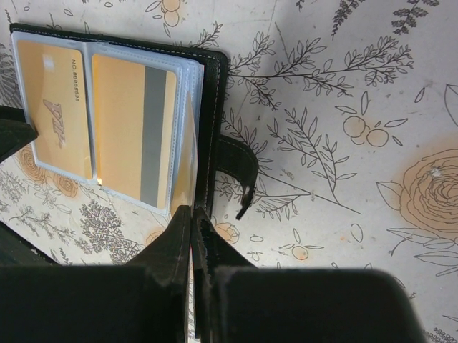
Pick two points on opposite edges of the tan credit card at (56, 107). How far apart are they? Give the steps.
Physical size ≈ 8.9 cm
Endpoints: (49, 45), (64, 174)
Size in pixels = sqrt((64 - 49)^2 + (174 - 45)^2) = 130 px
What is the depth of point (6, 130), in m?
0.206
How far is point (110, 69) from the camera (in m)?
0.171
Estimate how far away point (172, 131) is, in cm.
17.0
